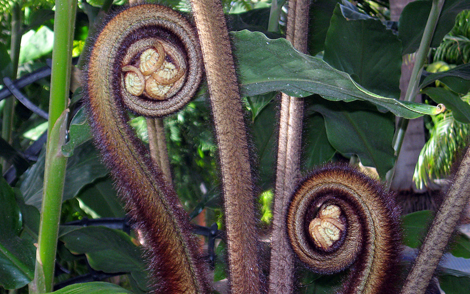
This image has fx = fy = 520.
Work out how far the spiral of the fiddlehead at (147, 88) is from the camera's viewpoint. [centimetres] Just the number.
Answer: 48.2
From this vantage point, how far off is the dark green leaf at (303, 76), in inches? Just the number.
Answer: 21.3
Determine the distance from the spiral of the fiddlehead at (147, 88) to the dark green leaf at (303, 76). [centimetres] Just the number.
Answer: 16.6
